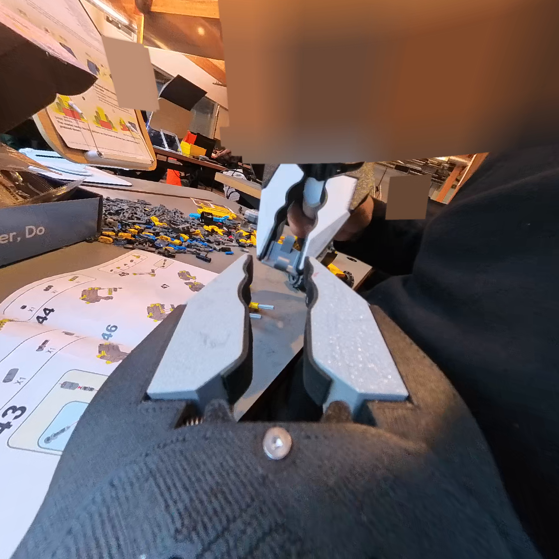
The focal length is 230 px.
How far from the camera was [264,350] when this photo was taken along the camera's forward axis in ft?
0.754

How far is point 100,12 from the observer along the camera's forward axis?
499.8cm

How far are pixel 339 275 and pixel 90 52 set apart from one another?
71.6 cm

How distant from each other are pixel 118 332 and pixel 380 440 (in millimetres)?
196

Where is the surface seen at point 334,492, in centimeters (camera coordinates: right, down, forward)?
(1.0, 3.9, 4.3)

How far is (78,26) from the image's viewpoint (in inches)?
19.66

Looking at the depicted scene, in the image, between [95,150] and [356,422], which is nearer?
[356,422]

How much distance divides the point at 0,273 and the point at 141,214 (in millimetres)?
258

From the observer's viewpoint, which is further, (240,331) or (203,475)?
(240,331)

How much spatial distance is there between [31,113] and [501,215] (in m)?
0.459

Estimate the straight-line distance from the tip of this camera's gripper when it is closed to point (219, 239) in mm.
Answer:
345

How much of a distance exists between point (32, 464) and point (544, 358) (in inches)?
8.53

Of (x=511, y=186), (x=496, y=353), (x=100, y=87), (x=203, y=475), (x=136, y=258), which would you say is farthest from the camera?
(x=100, y=87)

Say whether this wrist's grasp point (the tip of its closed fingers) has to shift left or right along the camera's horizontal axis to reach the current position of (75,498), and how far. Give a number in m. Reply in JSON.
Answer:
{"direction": "left", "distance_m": 0.039}

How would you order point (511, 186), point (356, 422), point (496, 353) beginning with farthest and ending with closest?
point (511, 186) → point (496, 353) → point (356, 422)

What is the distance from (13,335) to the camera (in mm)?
130

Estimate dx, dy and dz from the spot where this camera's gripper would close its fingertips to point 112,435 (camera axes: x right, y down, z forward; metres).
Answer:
(-0.039, 0.051, -0.098)

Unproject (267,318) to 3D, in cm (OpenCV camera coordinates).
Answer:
(-1.5, 4.6, 28.2)

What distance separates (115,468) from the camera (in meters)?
0.046

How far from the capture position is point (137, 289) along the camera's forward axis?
23.4cm

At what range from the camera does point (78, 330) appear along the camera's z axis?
173 millimetres

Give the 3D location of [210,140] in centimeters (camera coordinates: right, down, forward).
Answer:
(-124.0, -249.3, 420.6)

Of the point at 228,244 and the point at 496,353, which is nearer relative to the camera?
the point at 496,353

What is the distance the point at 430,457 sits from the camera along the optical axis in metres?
0.051

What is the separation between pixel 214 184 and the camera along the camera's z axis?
8.128 feet

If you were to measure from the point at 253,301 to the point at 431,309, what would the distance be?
0.198m

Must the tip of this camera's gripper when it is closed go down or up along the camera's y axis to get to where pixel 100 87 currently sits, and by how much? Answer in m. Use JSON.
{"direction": "up", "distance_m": 0.408}
